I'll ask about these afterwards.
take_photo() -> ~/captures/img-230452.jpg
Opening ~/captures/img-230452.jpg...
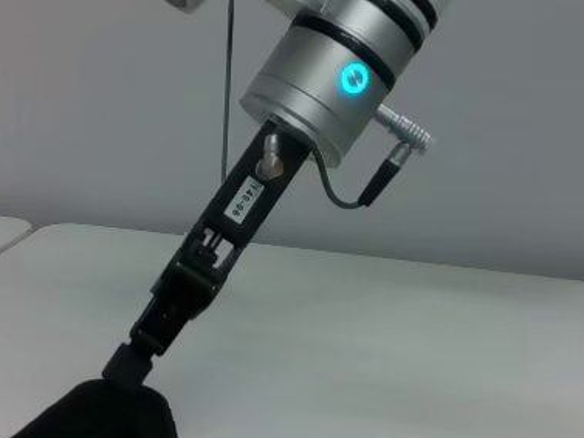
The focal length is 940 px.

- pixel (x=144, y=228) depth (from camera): 0.84 m
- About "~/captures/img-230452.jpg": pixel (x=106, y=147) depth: 0.83 m
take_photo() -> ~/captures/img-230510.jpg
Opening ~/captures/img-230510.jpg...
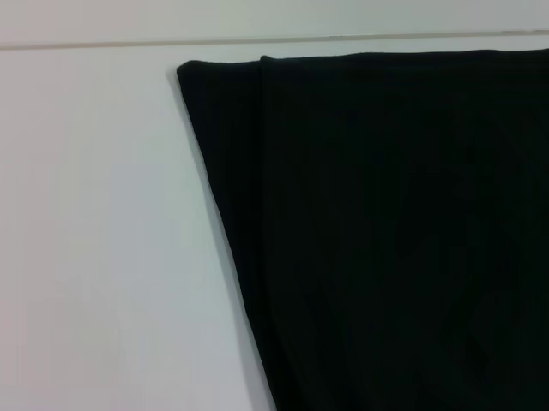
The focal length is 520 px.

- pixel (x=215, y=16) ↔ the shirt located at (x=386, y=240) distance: 0.16 m
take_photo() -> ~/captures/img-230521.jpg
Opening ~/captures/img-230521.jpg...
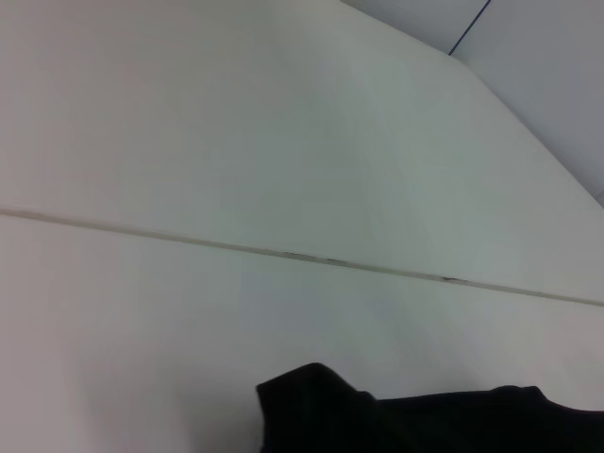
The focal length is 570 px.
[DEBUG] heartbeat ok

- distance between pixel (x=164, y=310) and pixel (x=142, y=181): 0.08 m
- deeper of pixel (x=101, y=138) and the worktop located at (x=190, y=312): pixel (x=101, y=138)
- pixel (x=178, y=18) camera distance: 0.49 m
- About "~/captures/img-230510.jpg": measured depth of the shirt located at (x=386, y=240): 0.25 m
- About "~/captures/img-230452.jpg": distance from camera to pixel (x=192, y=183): 0.82 m
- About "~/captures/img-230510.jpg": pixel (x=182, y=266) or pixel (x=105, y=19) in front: pixel (x=182, y=266)
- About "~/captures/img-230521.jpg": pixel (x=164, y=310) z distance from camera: 0.25 m
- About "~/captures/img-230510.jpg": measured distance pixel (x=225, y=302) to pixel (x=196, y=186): 0.06 m
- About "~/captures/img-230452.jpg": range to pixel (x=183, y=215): 0.83 m
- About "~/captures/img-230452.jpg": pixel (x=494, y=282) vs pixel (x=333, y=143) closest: pixel (x=333, y=143)
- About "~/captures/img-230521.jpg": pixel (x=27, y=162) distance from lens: 0.27 m
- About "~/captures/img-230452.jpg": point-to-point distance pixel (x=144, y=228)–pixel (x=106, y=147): 0.08 m
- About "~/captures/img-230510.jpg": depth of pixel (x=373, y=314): 0.23 m
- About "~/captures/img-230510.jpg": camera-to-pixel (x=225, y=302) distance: 0.22 m
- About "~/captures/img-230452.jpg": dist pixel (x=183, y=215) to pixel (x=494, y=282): 0.27 m
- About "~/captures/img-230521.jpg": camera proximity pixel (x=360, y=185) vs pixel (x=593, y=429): pixel (x=593, y=429)
